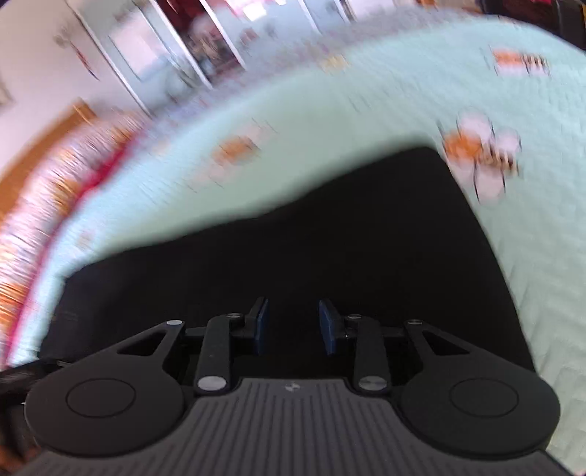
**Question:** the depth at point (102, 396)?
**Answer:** 0.044 m

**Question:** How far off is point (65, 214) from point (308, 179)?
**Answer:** 1.072 m

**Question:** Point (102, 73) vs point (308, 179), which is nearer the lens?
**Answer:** point (308, 179)

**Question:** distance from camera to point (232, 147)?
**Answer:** 0.513 m

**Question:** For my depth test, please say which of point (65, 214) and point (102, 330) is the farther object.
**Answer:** point (65, 214)

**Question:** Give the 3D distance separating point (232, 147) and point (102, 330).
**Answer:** 0.404 m

